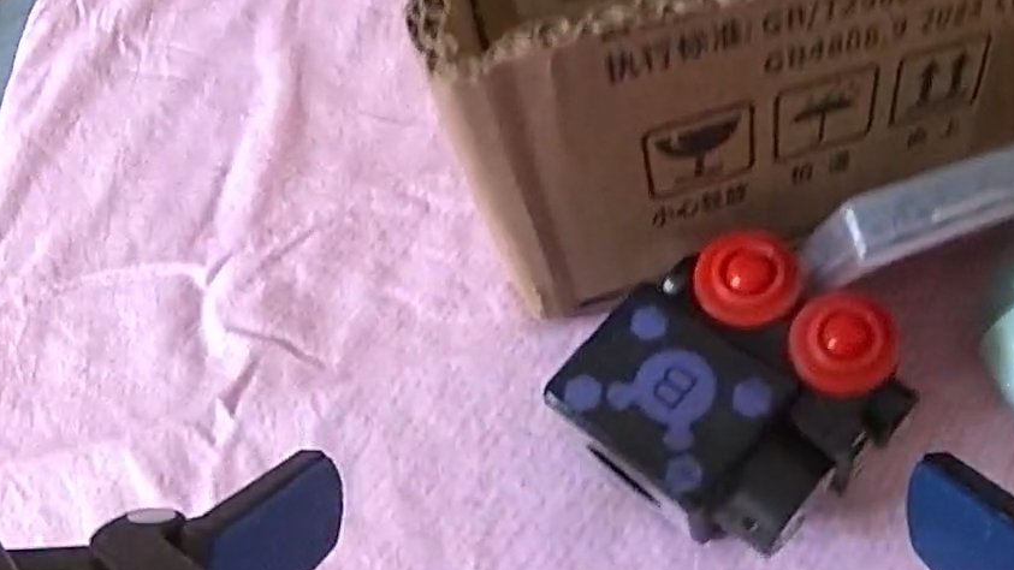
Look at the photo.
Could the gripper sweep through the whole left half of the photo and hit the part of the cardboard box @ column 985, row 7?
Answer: no
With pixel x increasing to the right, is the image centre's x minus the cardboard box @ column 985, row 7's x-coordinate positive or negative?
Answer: negative
